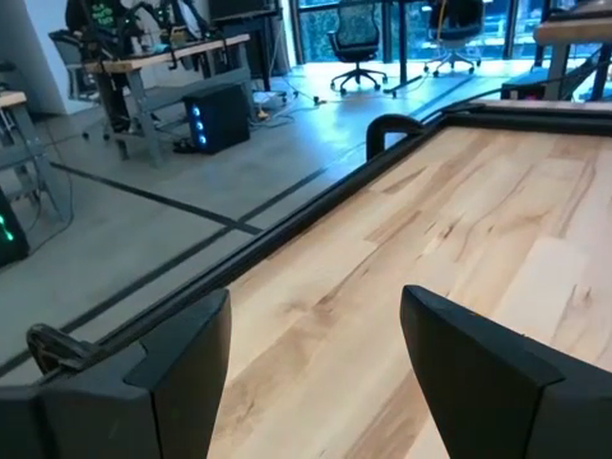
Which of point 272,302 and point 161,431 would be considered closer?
point 161,431

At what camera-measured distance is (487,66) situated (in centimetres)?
454.1

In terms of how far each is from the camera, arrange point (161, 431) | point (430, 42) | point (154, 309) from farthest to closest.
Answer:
point (430, 42), point (154, 309), point (161, 431)

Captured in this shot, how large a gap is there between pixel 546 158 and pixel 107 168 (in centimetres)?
352.5

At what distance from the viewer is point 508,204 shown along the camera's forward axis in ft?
1.658

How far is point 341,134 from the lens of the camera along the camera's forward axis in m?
3.455

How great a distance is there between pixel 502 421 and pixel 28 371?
1.897 m

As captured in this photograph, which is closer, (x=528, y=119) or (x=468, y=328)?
(x=468, y=328)

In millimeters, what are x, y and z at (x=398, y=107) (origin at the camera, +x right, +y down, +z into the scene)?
(851, -1134, 3922)

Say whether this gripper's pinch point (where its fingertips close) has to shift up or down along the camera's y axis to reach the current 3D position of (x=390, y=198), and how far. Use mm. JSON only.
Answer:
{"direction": "up", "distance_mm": 61}

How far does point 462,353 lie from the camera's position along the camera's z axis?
3.10 inches

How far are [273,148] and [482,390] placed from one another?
133.15 inches

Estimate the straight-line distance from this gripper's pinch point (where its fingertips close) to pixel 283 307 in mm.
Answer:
280

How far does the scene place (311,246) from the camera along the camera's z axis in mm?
471

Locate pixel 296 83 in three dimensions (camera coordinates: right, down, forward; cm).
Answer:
(-12.9, -181.0, 513.8)

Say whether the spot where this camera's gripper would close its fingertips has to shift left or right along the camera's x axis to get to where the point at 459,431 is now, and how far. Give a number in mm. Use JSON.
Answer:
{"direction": "right", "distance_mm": 28}

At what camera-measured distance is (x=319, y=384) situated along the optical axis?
30.4cm

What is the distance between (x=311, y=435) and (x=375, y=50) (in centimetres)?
493.1

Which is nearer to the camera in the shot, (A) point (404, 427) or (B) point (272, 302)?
(A) point (404, 427)

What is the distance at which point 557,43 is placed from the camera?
68.23 inches

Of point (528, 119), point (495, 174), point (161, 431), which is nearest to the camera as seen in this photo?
point (161, 431)

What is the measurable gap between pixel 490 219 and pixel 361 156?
2576mm

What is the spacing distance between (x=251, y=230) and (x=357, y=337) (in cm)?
193.1

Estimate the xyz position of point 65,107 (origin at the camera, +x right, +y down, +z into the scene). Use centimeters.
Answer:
(-300.1, -152.2, 492.9)

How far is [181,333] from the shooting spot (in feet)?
0.249

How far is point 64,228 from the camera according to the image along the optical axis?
254.8 centimetres

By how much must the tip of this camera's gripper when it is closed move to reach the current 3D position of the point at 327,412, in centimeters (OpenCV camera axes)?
(1.2, 10.5, 17.2)
